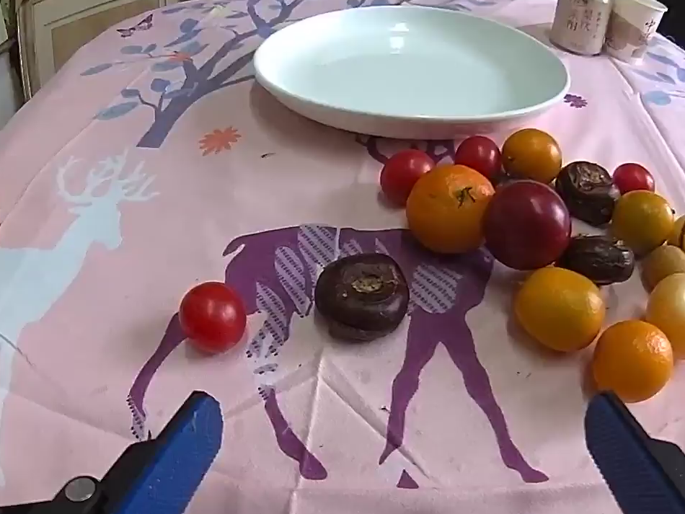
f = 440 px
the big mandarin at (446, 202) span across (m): 0.04
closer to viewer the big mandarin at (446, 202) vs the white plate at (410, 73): big mandarin
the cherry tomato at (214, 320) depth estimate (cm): 17
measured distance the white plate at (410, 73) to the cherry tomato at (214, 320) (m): 0.28
